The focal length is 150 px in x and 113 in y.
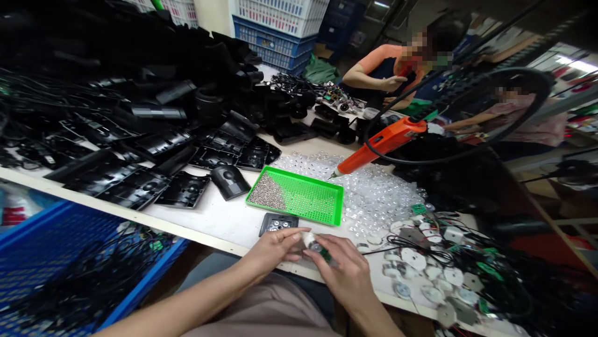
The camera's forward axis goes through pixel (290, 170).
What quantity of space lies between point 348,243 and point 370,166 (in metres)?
0.426

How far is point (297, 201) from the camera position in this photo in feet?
1.331

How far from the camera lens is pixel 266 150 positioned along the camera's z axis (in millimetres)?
448

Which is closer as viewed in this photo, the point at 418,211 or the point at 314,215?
the point at 314,215

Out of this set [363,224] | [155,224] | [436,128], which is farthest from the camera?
[436,128]

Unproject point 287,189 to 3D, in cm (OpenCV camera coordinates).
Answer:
(-0.8, 7.2, 42.2)

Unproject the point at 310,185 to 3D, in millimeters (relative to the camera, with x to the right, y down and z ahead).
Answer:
(61, 59, 452)

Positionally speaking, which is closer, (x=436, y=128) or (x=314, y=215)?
(x=314, y=215)

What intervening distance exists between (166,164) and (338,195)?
0.459 meters

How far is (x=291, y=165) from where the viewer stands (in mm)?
473

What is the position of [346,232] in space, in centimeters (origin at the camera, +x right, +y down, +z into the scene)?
(15.1, 22.0, 40.1)

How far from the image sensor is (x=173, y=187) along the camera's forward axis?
1.122ft

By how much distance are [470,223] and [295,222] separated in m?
0.665

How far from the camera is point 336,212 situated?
402mm

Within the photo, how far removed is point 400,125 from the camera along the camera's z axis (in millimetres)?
177

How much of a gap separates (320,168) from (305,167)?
0.162 feet

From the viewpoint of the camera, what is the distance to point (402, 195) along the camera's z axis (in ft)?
1.524

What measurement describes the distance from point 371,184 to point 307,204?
0.232 m

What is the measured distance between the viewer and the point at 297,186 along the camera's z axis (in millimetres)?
437

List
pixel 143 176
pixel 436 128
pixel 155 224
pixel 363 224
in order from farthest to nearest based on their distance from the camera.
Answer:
pixel 436 128, pixel 363 224, pixel 143 176, pixel 155 224

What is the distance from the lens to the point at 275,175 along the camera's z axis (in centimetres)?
44.1

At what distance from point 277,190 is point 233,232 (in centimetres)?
16.5
